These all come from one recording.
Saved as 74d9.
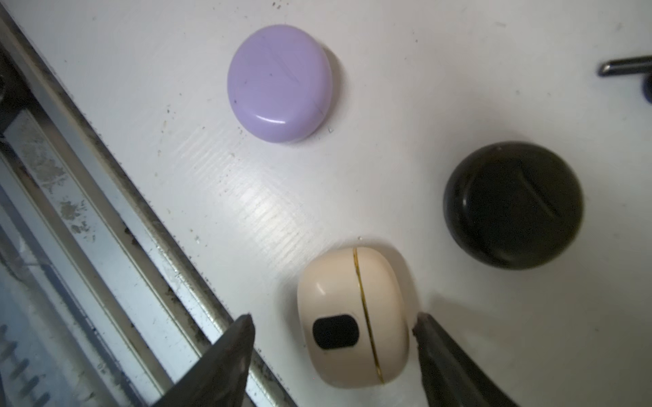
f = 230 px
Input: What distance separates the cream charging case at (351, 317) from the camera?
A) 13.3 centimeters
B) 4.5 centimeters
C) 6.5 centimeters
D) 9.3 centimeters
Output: D) 9.3 centimeters
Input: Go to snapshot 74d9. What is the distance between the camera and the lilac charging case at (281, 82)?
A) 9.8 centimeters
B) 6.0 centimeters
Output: A) 9.8 centimeters
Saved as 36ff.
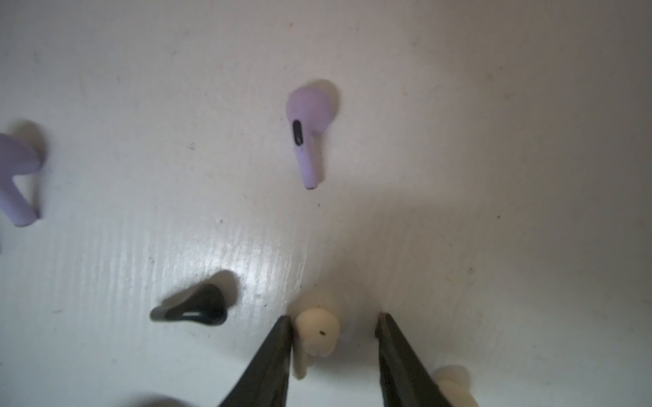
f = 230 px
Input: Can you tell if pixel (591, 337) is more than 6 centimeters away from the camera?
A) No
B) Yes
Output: B) Yes
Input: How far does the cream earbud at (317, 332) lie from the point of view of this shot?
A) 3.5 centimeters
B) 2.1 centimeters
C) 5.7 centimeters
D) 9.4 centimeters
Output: D) 9.4 centimeters
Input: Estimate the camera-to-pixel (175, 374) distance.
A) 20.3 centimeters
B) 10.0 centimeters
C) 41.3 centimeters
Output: B) 10.0 centimeters
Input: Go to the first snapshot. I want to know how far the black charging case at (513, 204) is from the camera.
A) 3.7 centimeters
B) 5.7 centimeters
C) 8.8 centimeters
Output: C) 8.8 centimeters
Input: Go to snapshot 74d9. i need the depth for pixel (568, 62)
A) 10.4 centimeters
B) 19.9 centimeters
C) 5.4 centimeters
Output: A) 10.4 centimeters
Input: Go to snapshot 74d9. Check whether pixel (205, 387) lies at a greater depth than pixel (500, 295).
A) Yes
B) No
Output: B) No
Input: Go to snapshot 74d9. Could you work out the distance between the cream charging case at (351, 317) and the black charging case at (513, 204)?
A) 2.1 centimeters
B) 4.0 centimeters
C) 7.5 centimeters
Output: C) 7.5 centimeters
